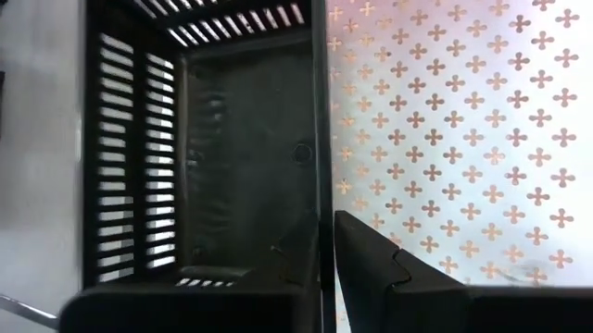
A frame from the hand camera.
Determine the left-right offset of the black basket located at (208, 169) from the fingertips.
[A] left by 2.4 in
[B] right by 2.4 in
A
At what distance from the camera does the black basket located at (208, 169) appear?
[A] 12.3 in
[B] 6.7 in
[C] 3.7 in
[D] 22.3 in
B
